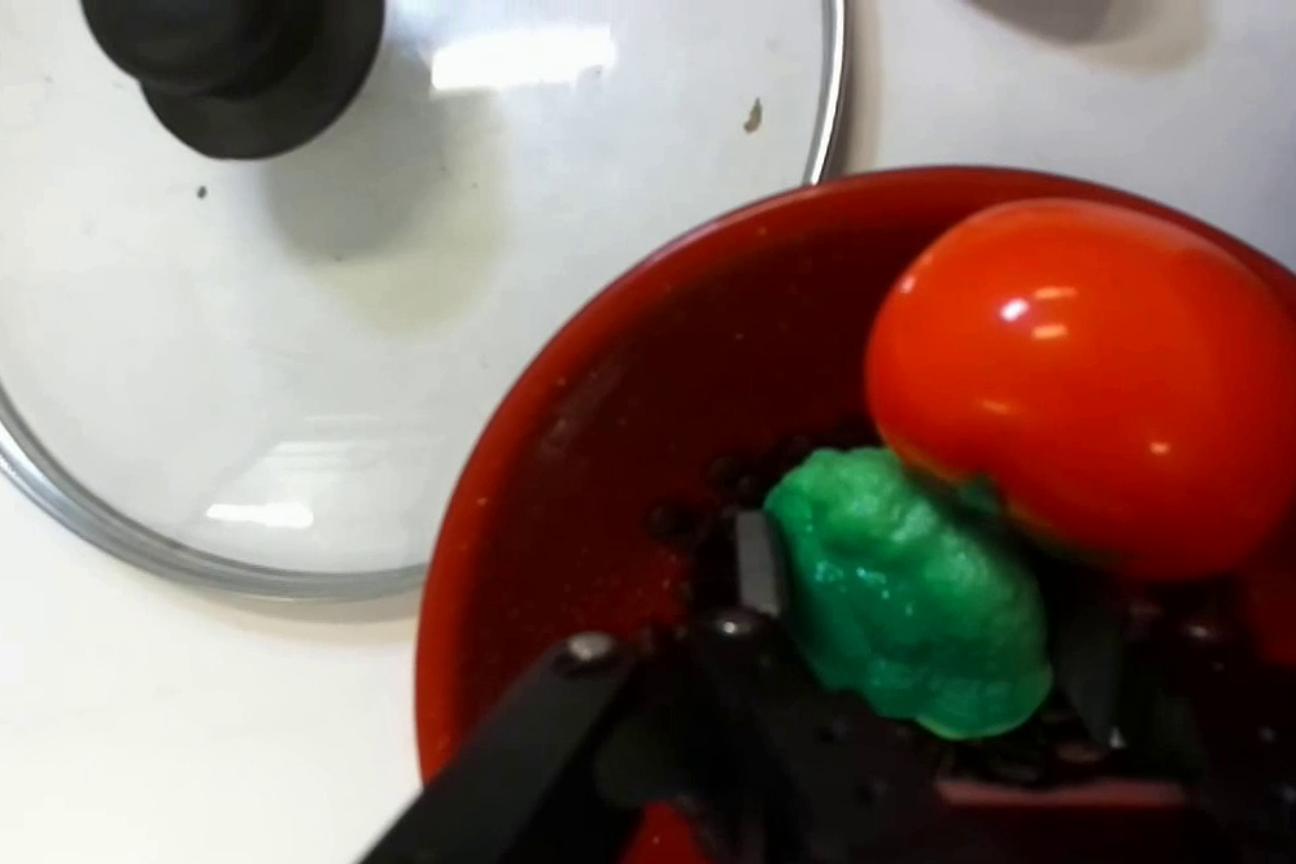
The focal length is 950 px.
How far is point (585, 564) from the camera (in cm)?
18.2
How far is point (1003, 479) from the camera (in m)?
0.126
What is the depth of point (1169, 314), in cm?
11.7
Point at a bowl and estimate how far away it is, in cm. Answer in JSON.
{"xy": [703, 365], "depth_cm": 16.9}
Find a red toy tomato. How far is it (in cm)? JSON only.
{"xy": [1089, 361], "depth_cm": 11.8}
